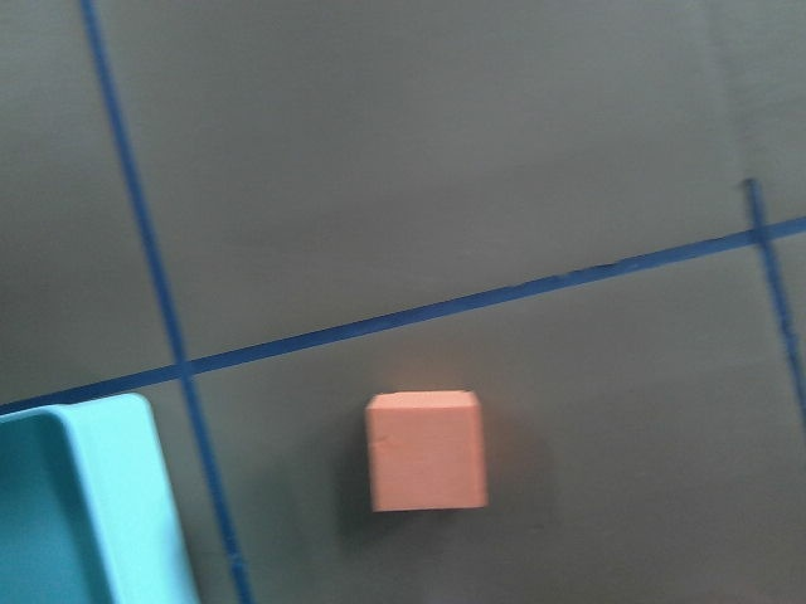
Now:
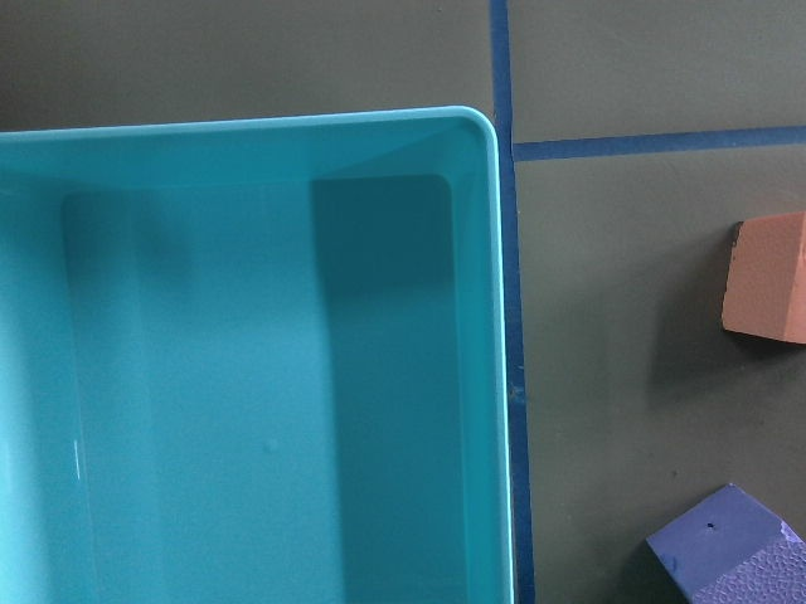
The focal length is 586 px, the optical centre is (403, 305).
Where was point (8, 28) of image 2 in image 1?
out of view
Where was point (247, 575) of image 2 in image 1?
out of view
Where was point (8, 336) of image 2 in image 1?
out of view
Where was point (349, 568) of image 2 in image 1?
out of view
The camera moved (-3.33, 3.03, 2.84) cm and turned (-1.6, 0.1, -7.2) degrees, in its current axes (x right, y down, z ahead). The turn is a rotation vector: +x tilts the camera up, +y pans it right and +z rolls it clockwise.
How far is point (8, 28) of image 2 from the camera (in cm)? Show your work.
Same point in image 1: out of view, so can't triangulate
Depth by eye: about 32.9 cm
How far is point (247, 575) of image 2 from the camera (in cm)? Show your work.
Same point in image 1: out of view, so can't triangulate
Depth by eye: about 35.0 cm
